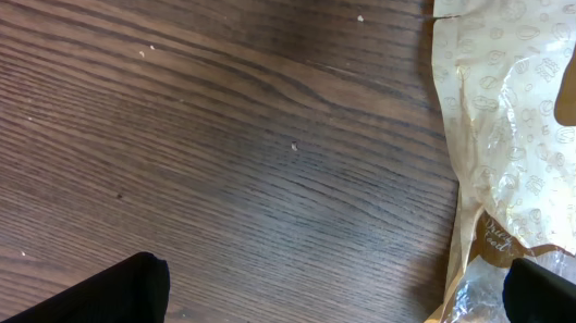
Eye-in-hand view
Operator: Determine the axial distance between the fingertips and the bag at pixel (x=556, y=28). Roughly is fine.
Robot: 2 in.
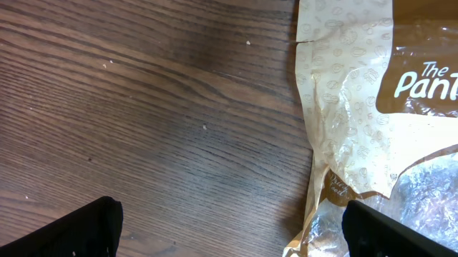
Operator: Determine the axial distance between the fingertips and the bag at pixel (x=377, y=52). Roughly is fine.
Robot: 2 in.
